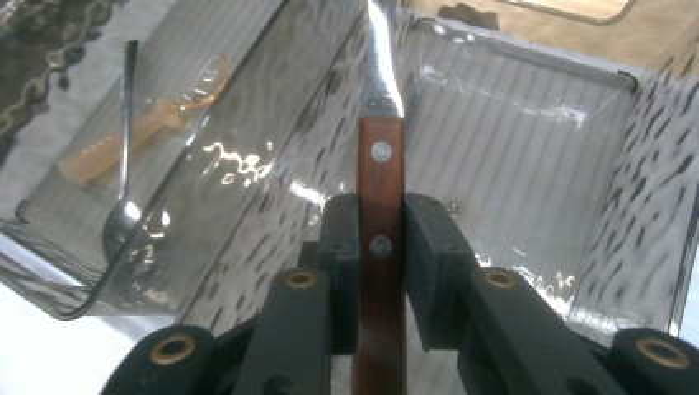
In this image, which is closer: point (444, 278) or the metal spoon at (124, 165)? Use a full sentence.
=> Of point (444, 278) and the metal spoon at (124, 165), the lower depth value goes to point (444, 278).
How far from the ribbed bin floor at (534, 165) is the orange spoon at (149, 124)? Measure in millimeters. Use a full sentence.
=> The orange spoon at (149, 124) and the ribbed bin floor at (534, 165) sit about 248 millimetres from each other.
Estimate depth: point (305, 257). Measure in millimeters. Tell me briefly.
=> The picture puts point (305, 257) at a depth of 84 millimetres.
